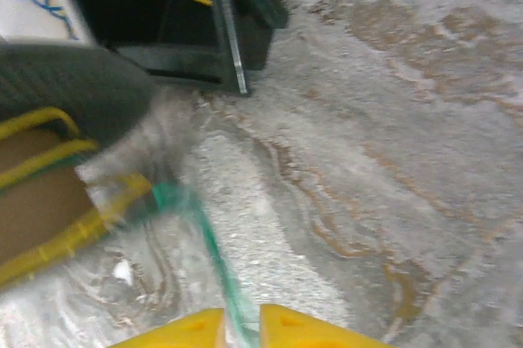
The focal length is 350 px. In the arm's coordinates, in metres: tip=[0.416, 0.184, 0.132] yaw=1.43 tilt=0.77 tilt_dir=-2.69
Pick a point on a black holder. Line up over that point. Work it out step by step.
Black holder: pixel (176, 27)
Going straight down, the gripper lands at: (340, 286)
Gap right in the image ~ -0.105 m
Gap up in the image ~ 0.188 m
Image right, in the arm's axes = (cos(yaw), sin(yaw)) = (cos(1.43), sin(1.43)) = (0.140, 0.990)
Image up, in the arm's axes = (-sin(yaw), cos(yaw)) = (-0.990, 0.140)
Move = gap right * image right + gap up * image up = -0.105 * (0.140, 0.990) + 0.188 * (-0.990, 0.140) = (-0.201, -0.078) m
Goal = tip + move = (0.416, 0.184) + (-0.201, -0.078) = (0.215, 0.106) m
Distance to move = sqrt((-0.201)**2 + (-0.078)**2) = 0.216 m
Already lined up (within 0.02 m)? 0.216 >= 0.02, so no
